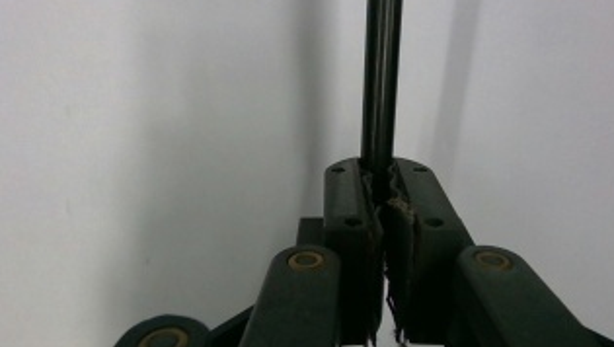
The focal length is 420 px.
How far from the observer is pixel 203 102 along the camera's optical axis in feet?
0.522

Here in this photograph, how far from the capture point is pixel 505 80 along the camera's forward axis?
0.144 metres

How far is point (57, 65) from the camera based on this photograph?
16.6 centimetres

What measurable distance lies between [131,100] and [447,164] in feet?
0.389

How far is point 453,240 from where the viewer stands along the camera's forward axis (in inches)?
3.02

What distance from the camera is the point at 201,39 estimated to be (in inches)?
6.23

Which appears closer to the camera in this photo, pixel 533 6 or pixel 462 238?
pixel 462 238

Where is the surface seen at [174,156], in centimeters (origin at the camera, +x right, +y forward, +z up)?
(-4.9, 16.1, 0.6)

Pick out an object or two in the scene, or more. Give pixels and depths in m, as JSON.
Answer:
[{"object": "pen", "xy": [383, 55], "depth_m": 0.096}]

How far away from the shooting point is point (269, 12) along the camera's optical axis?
154 mm

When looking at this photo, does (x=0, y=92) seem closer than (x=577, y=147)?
No

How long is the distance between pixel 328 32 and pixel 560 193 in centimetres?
10.1

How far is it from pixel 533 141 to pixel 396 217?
0.085 meters

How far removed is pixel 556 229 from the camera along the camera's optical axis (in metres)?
0.144

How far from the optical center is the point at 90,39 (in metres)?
0.164

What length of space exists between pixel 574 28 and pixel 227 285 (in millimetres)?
155

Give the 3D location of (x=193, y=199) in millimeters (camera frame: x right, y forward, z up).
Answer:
(-42, 161, -10)

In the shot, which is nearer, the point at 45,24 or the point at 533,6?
the point at 533,6
